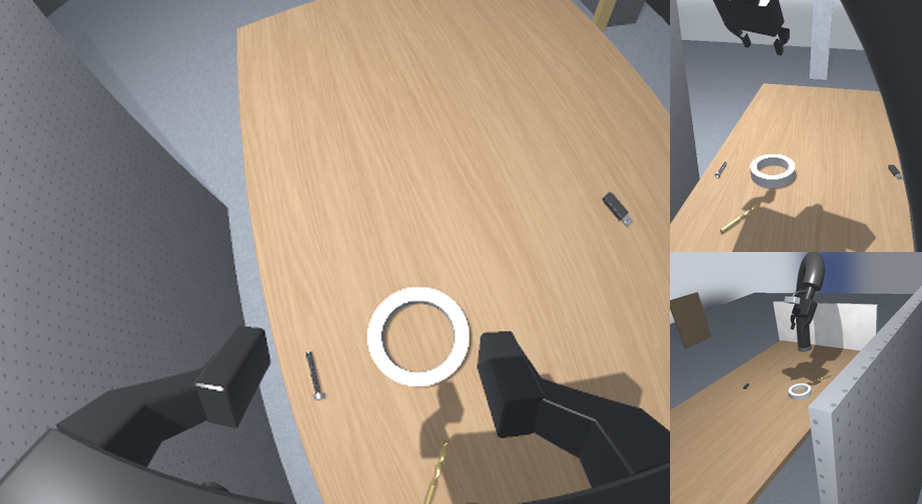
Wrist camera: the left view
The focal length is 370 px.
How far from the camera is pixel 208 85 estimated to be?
1555mm

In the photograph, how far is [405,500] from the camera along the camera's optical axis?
334mm

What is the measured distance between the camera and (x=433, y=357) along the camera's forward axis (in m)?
0.375

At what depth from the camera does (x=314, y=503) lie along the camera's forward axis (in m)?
0.928

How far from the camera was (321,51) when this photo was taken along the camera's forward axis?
21.86 inches

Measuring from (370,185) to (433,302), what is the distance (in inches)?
6.73

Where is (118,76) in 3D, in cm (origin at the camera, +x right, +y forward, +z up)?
(-140.5, 183.5, 101.0)

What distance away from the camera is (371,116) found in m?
0.486

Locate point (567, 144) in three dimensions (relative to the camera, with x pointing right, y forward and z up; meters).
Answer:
(0.309, 0.403, 0.141)

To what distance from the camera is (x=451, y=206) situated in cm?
41.9

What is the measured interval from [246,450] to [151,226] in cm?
59.5

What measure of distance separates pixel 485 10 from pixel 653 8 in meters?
1.808

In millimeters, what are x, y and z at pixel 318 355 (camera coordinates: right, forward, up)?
(-22, 406, -117)

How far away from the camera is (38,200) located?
0.464m

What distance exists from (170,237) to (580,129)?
0.897 metres

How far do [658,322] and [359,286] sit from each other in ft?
1.209

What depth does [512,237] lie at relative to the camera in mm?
389
